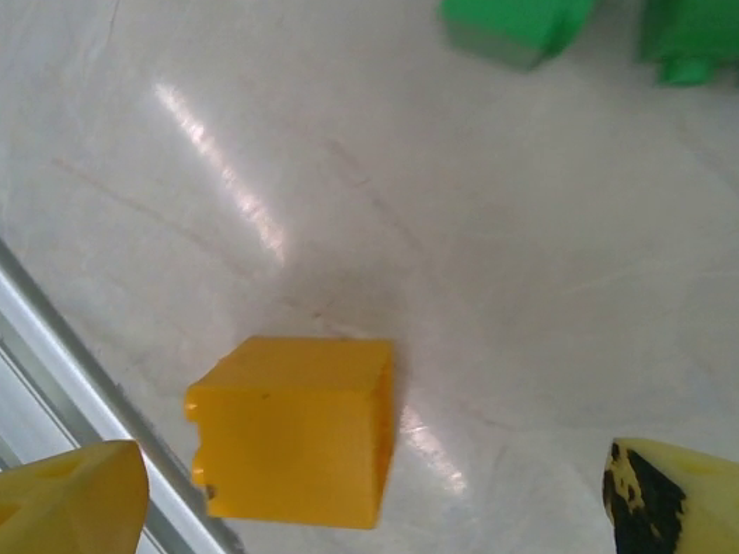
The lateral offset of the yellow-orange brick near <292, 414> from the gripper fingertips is 1.7 centimetres left.
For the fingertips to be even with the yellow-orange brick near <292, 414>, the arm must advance 2.0 centimetres.
